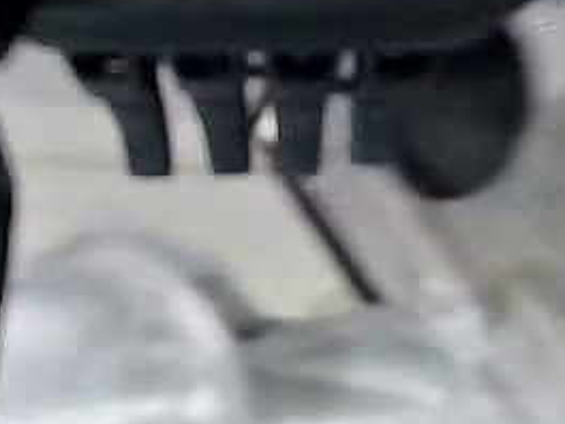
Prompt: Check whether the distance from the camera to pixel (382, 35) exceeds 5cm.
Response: Yes

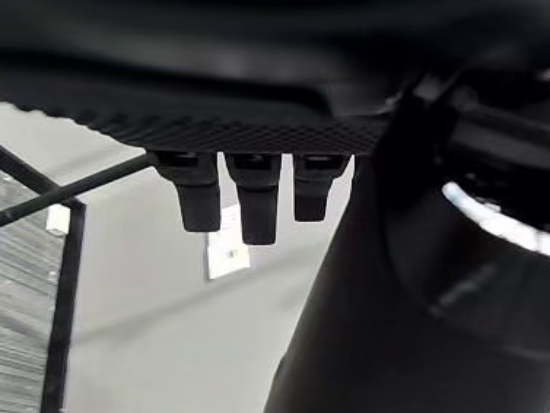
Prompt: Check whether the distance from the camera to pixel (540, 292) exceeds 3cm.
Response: Yes

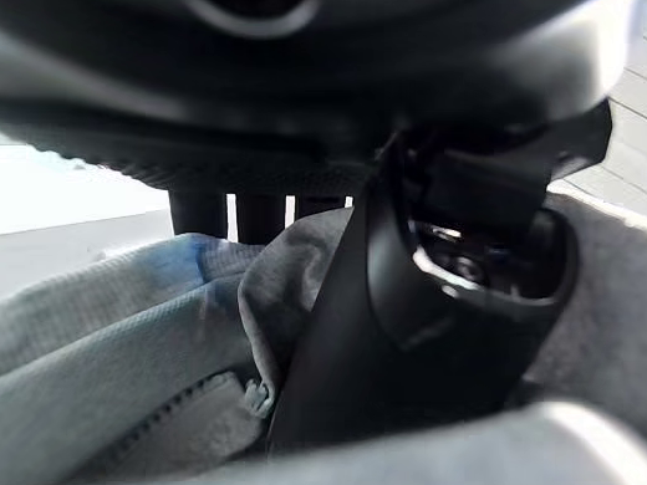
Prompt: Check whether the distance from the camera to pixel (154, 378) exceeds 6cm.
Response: Yes

